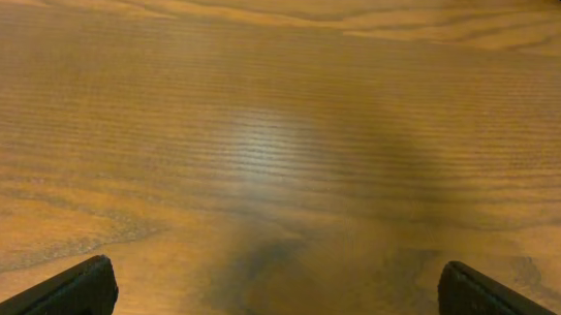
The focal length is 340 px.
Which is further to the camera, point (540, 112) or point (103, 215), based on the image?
point (540, 112)

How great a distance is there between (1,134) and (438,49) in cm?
32.8

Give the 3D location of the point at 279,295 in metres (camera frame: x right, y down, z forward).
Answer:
(-0.001, 0.072, 0.174)

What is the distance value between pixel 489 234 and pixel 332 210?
0.10 metres

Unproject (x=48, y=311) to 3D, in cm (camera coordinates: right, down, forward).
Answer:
(-4.8, 3.2, 6.8)

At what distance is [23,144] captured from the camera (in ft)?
0.68

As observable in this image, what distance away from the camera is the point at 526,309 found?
0.219 feet

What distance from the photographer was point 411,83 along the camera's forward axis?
0.26 metres

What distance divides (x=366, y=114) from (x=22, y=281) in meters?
0.23

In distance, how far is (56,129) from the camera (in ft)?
0.70

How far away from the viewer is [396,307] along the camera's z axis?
0.17 meters

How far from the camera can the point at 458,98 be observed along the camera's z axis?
0.836 feet

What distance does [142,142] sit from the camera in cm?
21.5

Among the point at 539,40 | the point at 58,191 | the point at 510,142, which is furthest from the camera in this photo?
the point at 539,40

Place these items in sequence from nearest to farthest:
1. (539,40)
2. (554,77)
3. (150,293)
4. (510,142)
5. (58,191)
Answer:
1. (150,293)
2. (58,191)
3. (510,142)
4. (554,77)
5. (539,40)

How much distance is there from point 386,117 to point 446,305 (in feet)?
0.54

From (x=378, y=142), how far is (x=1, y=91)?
26.3cm

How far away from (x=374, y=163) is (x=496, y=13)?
217 millimetres

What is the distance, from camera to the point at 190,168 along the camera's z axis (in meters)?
0.21

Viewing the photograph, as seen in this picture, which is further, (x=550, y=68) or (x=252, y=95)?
(x=550, y=68)

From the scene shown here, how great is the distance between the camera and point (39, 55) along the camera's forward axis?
0.810 ft

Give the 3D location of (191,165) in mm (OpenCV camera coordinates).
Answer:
(-56, 5, 209)
